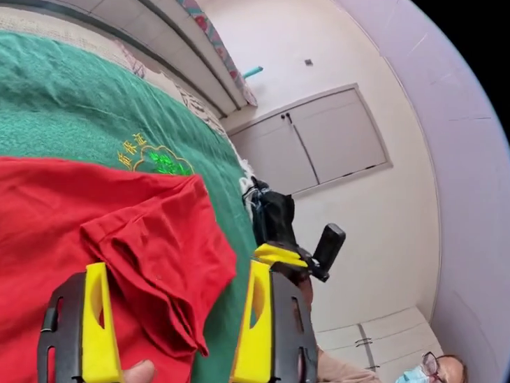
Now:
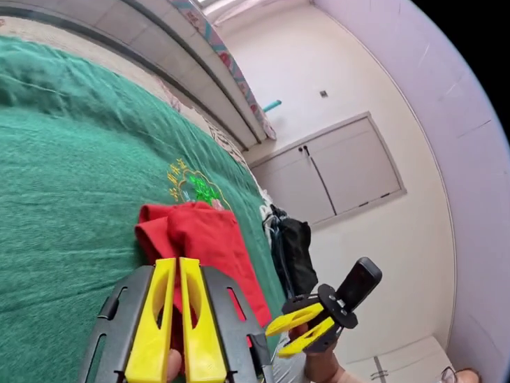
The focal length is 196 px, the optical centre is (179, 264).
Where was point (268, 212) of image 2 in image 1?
[249, 185]
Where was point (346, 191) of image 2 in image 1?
[330, 161]
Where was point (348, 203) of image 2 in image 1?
[332, 172]
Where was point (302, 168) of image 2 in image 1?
[284, 135]
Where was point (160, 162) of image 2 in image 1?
[108, 141]
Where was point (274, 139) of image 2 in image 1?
[255, 106]
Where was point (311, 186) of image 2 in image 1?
[293, 155]
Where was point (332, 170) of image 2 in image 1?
[316, 139]
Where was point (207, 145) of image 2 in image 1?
[175, 114]
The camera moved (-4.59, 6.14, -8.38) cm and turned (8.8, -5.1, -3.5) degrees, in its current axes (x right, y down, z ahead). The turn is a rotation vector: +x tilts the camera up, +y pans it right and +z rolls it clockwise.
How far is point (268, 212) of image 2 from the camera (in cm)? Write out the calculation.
Same point in image 1: (249, 185)
Lens distortion: too large to triangulate
Depth ≈ 111.8 cm
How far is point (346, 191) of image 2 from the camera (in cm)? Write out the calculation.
Same point in image 1: (330, 161)
Lens distortion: too large to triangulate
Depth ≈ 233.2 cm
